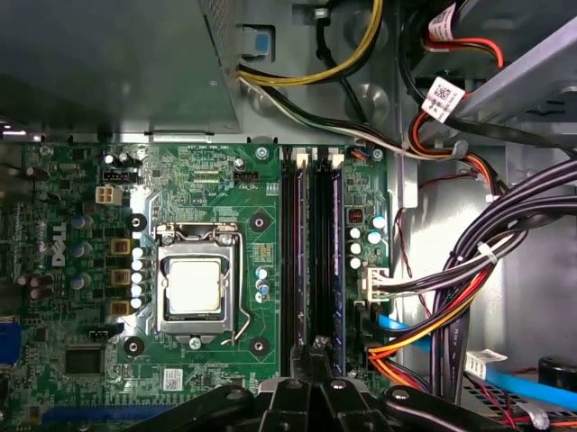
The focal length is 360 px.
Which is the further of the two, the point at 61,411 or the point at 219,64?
the point at 61,411

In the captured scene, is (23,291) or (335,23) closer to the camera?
(23,291)

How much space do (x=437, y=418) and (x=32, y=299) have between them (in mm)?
217

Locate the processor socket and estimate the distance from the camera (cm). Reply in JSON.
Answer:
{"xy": [194, 286], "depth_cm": 21.1}

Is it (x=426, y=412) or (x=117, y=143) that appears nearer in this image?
(x=426, y=412)

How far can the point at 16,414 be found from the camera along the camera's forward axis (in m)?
0.208

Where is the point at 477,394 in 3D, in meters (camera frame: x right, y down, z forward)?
(0.101, 0.093, 0.188)

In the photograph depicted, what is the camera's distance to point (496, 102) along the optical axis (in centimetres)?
14.2

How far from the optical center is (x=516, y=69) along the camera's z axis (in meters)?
0.122

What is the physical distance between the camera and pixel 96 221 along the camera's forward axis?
21.7 centimetres

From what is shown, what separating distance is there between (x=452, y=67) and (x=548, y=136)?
8.2cm

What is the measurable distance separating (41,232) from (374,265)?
204 millimetres

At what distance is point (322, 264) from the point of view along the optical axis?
21.5 cm

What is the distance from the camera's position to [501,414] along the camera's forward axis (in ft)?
0.566

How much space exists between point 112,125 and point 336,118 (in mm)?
142

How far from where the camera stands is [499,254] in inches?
6.55

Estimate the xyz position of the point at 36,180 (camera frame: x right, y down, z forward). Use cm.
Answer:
(-15.3, -2.5, 21.6)

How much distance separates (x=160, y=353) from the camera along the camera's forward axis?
214 mm
